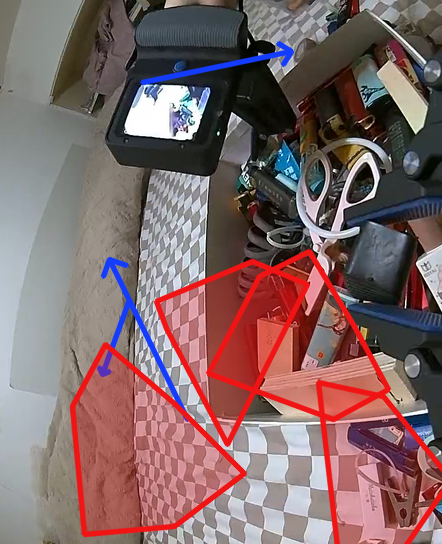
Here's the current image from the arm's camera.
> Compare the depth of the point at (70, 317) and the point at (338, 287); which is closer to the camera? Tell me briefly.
The point at (338, 287) is the nearer one.
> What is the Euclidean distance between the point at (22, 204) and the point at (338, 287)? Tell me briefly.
About 140.9 cm.
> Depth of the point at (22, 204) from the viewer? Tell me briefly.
It's about 115.4 cm away.
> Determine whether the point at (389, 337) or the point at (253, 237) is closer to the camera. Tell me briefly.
It looks like the point at (389, 337) is nearer.
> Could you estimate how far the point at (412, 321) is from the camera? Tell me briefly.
About 6.9 cm from the camera.
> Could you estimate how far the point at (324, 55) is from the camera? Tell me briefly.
Looks like 23.6 cm.
